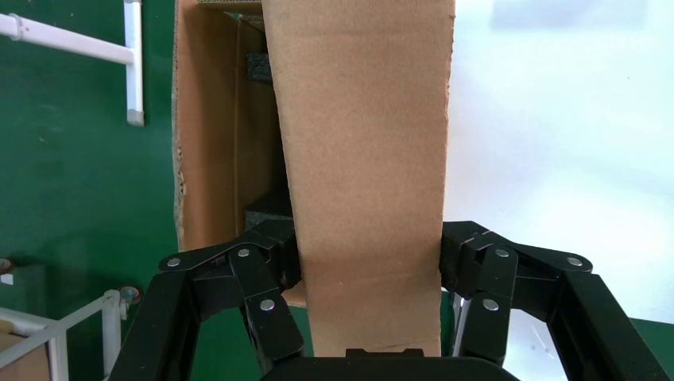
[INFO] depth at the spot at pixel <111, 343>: 1423 millimetres
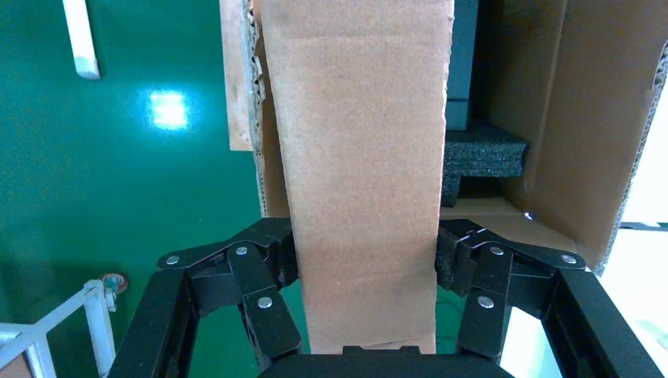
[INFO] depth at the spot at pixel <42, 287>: 1428 millimetres
